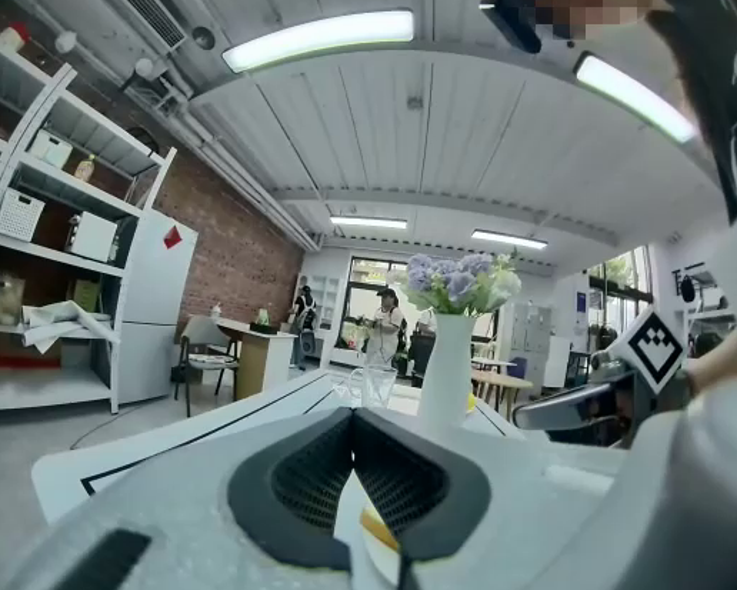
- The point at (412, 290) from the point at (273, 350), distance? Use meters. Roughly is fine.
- My estimate is 1.90 meters.
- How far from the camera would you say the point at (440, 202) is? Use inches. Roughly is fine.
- I'd say 110 inches.
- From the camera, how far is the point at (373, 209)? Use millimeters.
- Estimated at 3484 millimeters.
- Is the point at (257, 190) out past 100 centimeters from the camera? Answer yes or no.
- yes
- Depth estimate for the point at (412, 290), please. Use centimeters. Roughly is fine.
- The point at (412, 290) sits about 37 centimeters away.
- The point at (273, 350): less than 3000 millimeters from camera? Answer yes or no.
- yes
